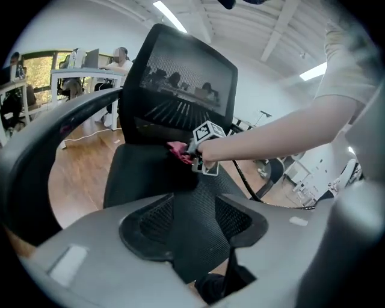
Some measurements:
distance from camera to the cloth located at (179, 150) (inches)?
14.0
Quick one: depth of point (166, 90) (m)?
0.256
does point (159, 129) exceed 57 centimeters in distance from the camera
No
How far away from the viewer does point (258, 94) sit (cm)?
196.1
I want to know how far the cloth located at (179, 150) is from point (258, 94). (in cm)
295.9
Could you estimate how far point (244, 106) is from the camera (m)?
2.224
